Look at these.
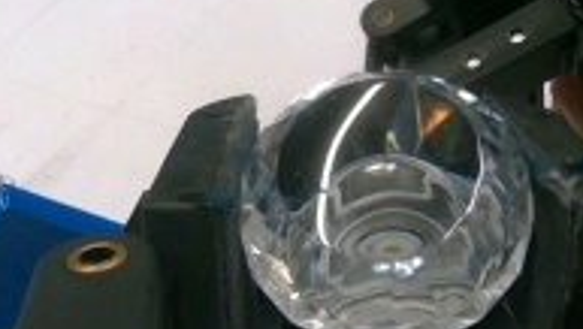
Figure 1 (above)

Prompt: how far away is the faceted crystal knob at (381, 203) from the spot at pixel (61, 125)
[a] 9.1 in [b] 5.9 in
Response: [a]

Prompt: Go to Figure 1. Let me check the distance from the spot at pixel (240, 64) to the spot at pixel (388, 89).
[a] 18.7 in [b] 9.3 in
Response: [b]

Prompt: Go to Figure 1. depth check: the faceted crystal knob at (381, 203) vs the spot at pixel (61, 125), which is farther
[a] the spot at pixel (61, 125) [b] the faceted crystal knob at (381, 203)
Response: [a]

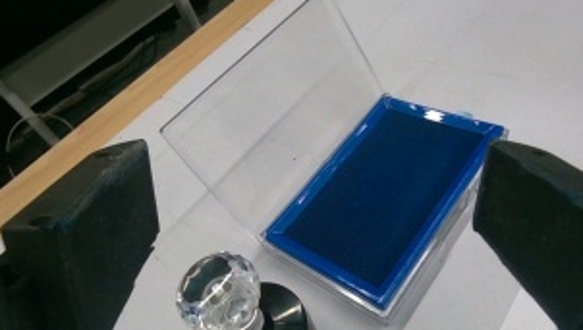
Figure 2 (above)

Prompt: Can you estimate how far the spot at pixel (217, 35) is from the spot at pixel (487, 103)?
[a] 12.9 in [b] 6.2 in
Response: [a]

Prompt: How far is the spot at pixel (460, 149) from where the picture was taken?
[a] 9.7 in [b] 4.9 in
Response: [a]

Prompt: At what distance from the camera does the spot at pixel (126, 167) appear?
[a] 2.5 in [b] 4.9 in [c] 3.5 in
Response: [c]

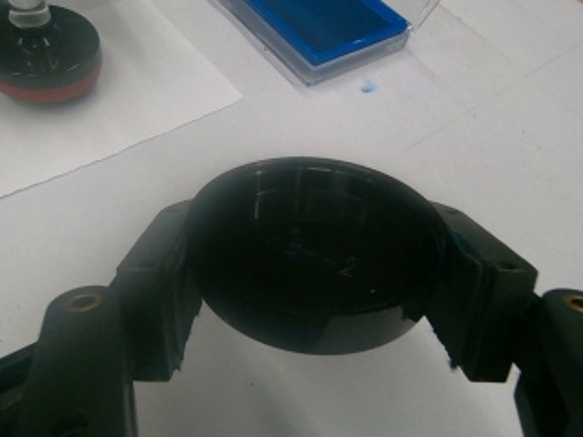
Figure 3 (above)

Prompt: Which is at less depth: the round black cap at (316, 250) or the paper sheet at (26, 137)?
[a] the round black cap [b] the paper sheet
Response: [a]

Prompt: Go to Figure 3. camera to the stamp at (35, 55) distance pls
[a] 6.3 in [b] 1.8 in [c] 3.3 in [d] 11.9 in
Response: [a]

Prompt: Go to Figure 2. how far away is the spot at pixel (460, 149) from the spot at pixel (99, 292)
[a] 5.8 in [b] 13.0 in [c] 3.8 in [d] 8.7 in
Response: [d]

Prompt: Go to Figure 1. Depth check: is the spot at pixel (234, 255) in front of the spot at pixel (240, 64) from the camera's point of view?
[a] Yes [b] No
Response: [a]

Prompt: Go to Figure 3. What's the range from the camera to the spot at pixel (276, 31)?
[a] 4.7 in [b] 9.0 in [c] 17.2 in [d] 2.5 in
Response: [b]

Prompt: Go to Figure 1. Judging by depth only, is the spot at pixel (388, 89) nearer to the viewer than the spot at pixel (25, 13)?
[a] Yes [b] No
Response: [a]

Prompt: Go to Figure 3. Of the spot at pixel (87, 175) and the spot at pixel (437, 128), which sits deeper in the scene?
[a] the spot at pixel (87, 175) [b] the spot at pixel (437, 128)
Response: [b]

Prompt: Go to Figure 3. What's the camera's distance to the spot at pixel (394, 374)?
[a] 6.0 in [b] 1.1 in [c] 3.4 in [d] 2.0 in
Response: [a]

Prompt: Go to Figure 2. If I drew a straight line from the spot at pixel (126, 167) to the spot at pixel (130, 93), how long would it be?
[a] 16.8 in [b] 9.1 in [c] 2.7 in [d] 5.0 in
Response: [a]

